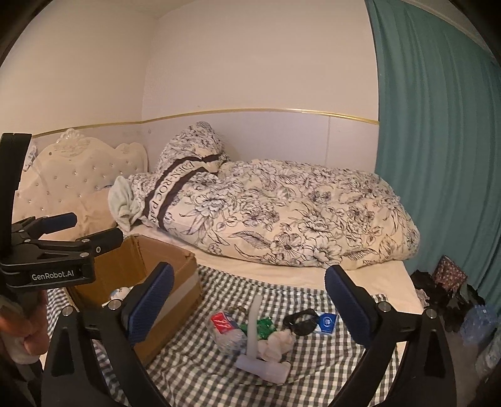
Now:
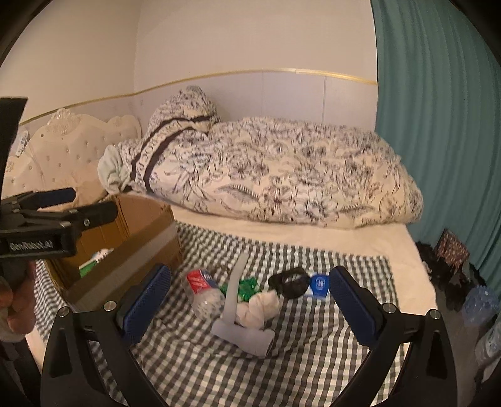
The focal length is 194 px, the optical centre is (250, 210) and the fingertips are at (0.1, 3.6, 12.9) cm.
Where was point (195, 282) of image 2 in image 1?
[220, 324]
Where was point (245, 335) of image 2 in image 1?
[266, 367]
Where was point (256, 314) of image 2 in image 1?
[275, 350]
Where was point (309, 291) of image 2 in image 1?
[317, 328]
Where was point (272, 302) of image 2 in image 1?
[286, 339]
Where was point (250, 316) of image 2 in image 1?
[270, 351]
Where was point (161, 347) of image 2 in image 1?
[189, 380]
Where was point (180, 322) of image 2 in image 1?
[205, 358]
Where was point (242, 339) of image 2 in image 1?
[263, 371]
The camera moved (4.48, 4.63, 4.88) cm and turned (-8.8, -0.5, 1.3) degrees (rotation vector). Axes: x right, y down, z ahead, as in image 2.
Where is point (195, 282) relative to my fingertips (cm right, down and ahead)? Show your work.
Same point in image 1: (220, 324)
Lens distortion: noticeable, but triangulation still works here
Without the rotation = (220, 324) rotated by (8.8, 0.5, -1.3) degrees = (226, 287)
Shift in x = 226 - 195 = 31 px
Pixels from centre = 226 - 250 = -24 px
Depth = (focal length * move right - pixels from centre * move ahead) / shift = (194 * 4.48 - (-24) * 4.88) / 31 = (869.12 - (-117.12)) / 31 = 986.24 / 31 = 31.8 cm
Right of the camera ~ -9.6 cm
Down from the camera ~ 12.8 cm
From the fingertips = (right, down, depth) - fingertips = (-9.6, 12.8, 31.8) - (0.1, 3.6, 12.9) = (-9.7, 9.2, 18.9) cm
Is that point where the fingertips would close? no
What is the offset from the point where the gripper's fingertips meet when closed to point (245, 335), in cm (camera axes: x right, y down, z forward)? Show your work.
Same point in image 1: (266, 367)
Lens distortion: too large to triangulate
Depth ~ 25.0 cm
Right of the camera ~ -0.6 cm
Down from the camera ~ 18.9 cm
From the fingertips = (right, down, depth) - fingertips = (-0.6, 18.9, 25.0) - (0.1, 3.6, 12.9) = (-0.7, 15.3, 12.1) cm
Is that point where the fingertips would close? no
